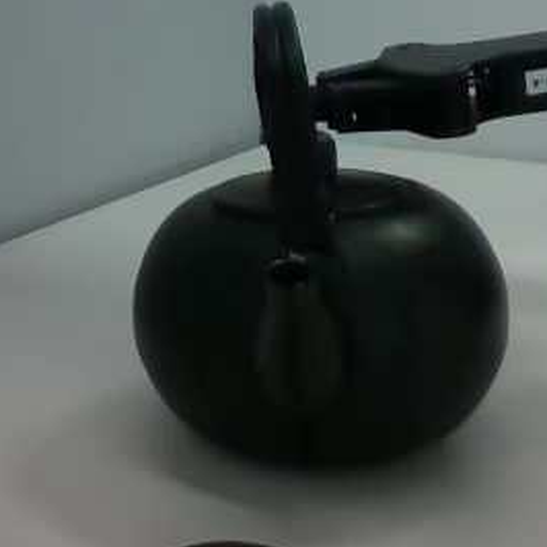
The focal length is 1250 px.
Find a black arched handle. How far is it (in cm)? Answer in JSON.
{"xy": [303, 175], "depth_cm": 40.4}
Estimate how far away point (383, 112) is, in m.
0.451
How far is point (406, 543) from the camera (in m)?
0.388
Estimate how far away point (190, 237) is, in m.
0.437
